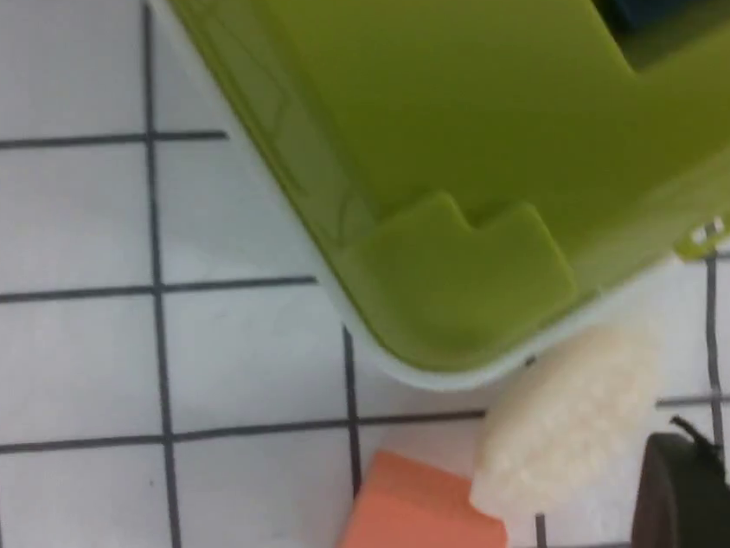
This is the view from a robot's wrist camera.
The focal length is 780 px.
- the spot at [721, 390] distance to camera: 0.20m.
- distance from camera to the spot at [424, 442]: 0.21m.
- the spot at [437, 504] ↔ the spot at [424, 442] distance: 0.03m.
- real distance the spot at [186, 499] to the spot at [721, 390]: 0.14m.
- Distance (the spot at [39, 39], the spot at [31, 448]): 0.11m.
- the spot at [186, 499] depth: 0.21m.
